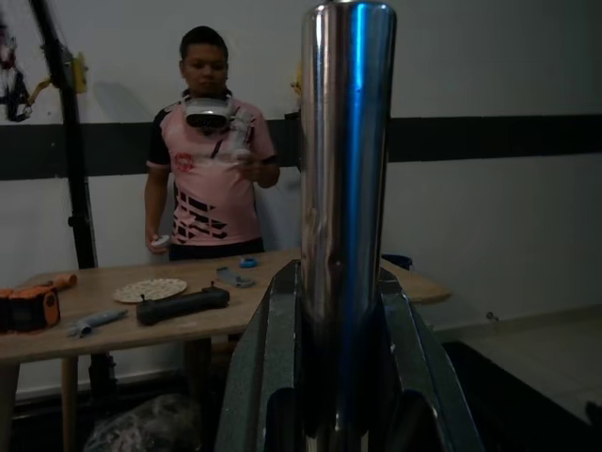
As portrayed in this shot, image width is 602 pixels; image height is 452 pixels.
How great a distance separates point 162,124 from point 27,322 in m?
0.733

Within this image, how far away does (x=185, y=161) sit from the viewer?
4.007 ft

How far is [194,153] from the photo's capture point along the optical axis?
1.215 m

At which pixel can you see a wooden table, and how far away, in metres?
[188, 314], 0.774 metres

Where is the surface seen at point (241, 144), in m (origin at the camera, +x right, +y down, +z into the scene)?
(-0.191, -0.268, 1.243)

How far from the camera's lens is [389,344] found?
0.069 m

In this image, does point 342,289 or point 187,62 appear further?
point 187,62

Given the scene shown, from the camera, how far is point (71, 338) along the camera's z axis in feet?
2.265

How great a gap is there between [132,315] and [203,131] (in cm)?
65.9

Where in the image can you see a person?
(210, 169)

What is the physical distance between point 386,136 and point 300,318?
0.040 metres

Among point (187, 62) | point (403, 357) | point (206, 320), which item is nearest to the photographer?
point (403, 357)

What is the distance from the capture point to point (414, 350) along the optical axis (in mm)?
67

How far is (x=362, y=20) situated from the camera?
0.065 m

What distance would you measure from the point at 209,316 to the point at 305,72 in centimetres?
75.1

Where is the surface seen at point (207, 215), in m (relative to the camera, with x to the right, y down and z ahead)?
(-0.304, -0.033, 1.242)

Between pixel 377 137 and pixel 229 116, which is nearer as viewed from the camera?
pixel 377 137

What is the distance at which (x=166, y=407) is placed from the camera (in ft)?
4.152

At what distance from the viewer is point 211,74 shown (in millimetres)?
1132
